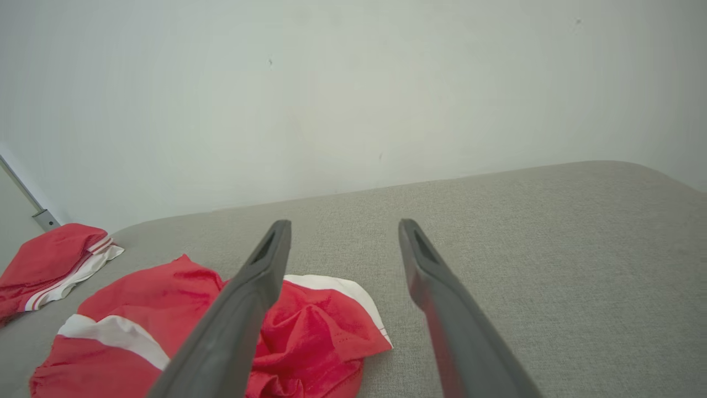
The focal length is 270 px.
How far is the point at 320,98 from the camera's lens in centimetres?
56.5

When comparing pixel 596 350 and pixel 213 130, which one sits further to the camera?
pixel 213 130

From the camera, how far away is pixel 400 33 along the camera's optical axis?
49.0 cm

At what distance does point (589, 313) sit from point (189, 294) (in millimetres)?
327

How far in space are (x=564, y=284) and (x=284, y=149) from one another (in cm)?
56.1

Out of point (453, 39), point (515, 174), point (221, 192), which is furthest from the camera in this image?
point (221, 192)

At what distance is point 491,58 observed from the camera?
486 millimetres

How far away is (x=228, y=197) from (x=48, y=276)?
378 mm

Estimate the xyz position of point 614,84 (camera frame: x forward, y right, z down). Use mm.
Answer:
(473, 483, -209)

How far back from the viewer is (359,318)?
0.205 metres

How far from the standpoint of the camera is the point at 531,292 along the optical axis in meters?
0.229

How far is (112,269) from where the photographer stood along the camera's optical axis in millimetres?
412

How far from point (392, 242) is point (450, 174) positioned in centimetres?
35.4

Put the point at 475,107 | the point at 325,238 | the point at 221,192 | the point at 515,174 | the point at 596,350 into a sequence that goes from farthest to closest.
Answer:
the point at 221,192 → the point at 475,107 → the point at 515,174 → the point at 325,238 → the point at 596,350

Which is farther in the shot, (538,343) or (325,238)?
(325,238)

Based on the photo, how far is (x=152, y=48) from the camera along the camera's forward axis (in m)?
0.563

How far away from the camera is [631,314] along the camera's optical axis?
0.198m

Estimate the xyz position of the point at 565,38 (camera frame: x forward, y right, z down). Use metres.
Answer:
(0.453, 0.373, -0.278)

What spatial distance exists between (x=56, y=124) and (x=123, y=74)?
0.984 feet

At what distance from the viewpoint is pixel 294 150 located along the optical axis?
0.628 meters

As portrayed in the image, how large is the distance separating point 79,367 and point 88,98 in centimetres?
70.7

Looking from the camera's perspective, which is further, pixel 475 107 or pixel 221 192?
pixel 221 192

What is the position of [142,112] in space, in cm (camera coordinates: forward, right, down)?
(63.9, -50.6, -20.6)
